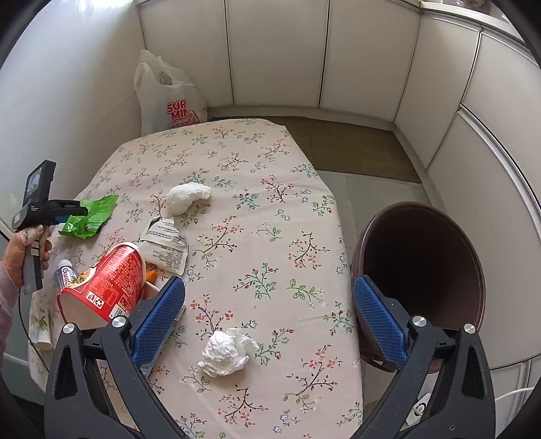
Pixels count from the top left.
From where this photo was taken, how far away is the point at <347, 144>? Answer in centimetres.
83.7 centimetres
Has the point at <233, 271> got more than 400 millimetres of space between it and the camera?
no
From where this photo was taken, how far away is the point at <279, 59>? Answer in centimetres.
67.9 centimetres
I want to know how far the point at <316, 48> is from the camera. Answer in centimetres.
61.6 centimetres
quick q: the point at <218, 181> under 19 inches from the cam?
yes
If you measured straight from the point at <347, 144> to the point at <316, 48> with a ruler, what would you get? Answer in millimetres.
449 millimetres
